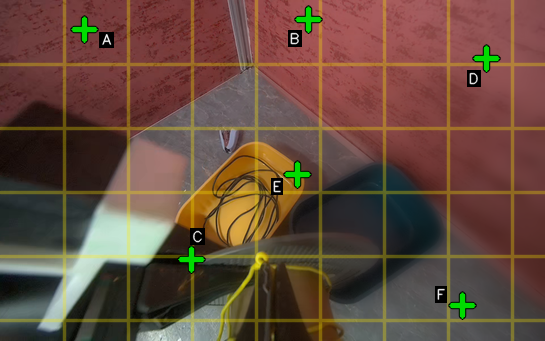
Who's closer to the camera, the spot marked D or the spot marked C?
spot marked C
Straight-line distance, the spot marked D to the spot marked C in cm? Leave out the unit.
37.1
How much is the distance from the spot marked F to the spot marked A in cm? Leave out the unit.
86.1
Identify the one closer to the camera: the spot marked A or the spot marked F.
spot marked F
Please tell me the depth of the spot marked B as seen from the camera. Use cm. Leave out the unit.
39.9
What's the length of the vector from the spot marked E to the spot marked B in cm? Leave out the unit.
30.3
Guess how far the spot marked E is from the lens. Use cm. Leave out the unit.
39.0
